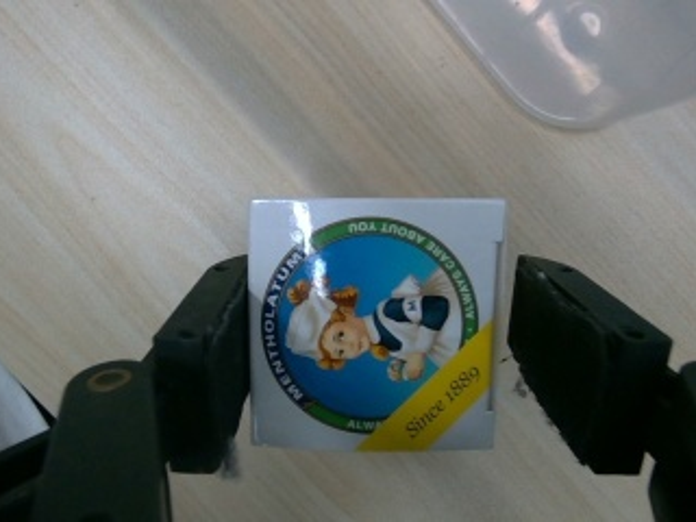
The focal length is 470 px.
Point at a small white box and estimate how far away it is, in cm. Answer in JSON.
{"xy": [379, 255], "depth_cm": 7.0}
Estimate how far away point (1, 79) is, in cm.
14.2
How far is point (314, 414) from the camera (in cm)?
7.9
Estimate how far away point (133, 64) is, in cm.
14.1
